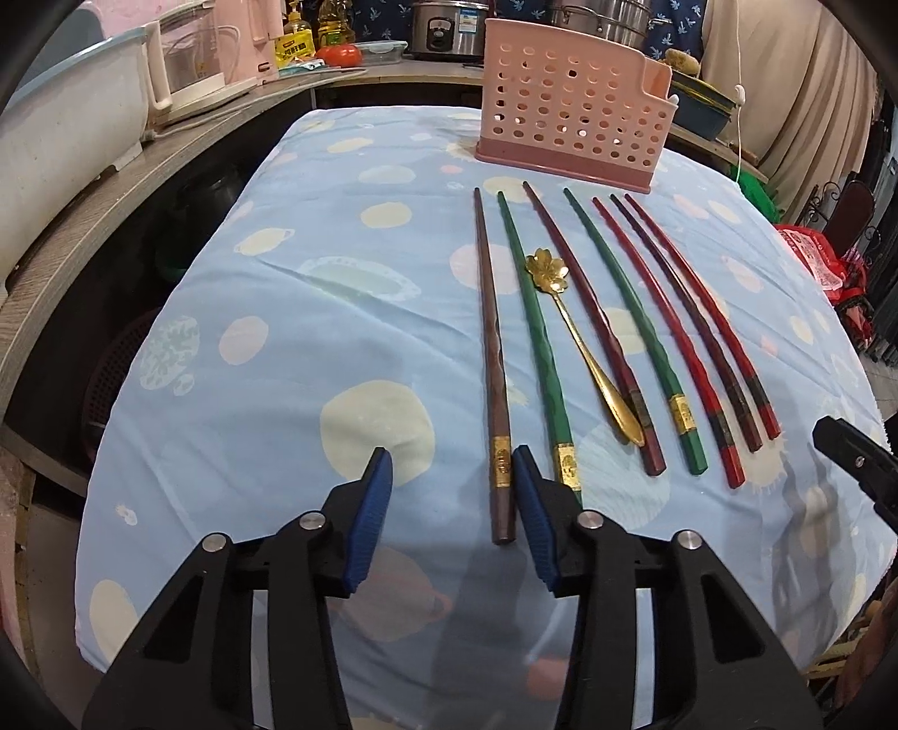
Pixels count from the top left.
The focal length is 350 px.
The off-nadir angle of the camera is 34°.
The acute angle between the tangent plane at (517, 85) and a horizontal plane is 89°.
